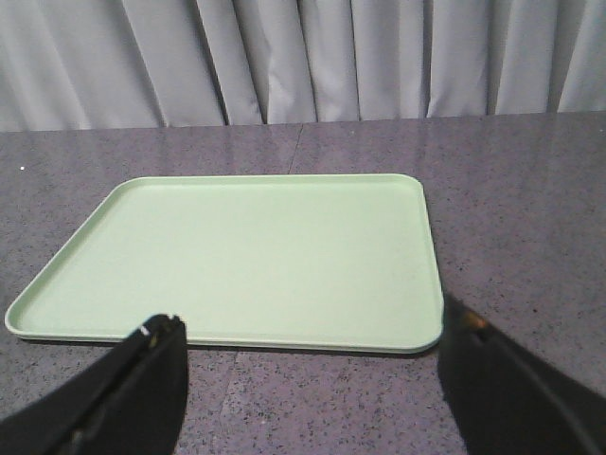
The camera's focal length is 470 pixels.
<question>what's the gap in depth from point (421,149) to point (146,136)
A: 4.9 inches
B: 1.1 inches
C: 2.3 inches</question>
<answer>A</answer>
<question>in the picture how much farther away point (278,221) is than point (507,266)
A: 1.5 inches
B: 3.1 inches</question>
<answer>B</answer>
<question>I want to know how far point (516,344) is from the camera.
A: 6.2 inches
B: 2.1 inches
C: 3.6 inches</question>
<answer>C</answer>
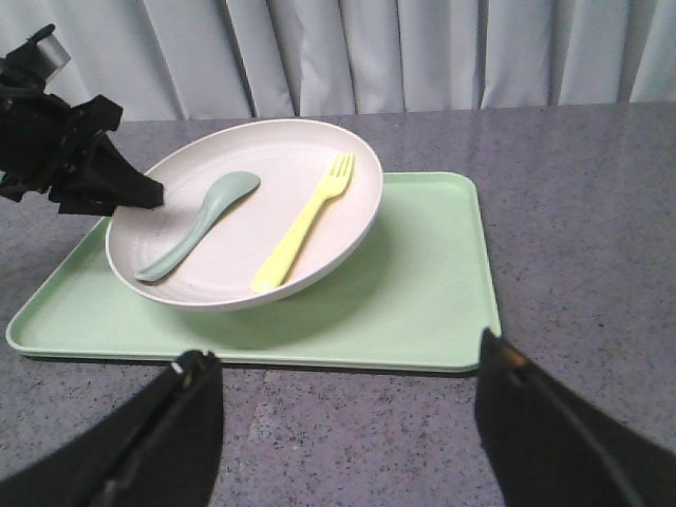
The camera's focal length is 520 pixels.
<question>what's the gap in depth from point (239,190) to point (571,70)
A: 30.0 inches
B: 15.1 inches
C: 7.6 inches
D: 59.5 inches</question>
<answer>C</answer>
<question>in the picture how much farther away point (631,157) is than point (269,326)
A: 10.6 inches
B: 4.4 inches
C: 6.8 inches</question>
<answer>C</answer>
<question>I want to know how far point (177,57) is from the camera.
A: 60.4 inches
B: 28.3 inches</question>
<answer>B</answer>
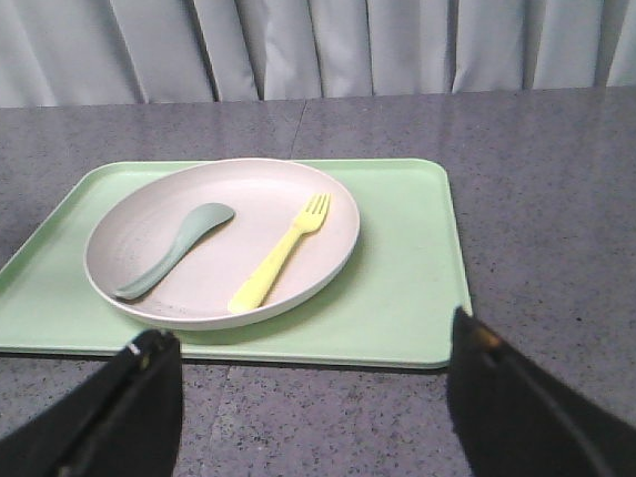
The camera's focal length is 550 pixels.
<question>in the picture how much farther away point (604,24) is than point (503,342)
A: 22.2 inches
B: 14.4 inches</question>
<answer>A</answer>
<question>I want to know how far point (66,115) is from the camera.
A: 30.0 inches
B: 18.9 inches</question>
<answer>A</answer>
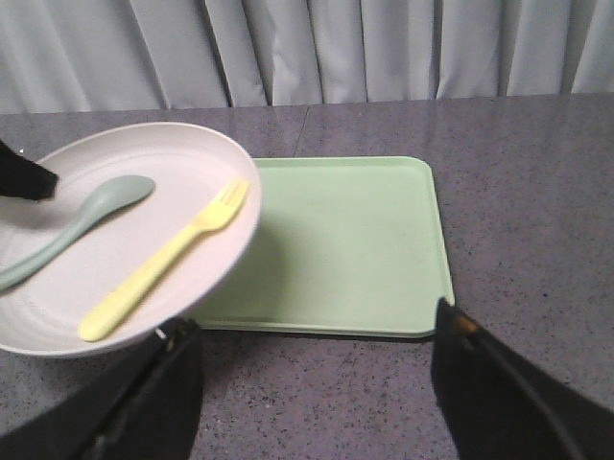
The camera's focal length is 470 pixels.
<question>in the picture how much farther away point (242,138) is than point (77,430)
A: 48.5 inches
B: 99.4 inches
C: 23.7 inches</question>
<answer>C</answer>
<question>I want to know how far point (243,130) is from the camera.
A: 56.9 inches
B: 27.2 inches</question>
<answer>B</answer>
